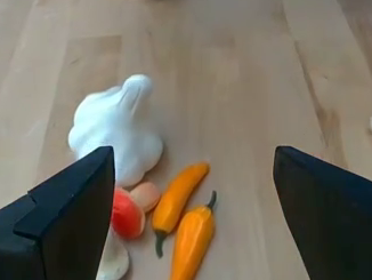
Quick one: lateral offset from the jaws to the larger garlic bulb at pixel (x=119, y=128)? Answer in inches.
1.3 inches to the left
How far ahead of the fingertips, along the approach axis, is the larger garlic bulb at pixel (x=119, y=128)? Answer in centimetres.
9.0 centimetres
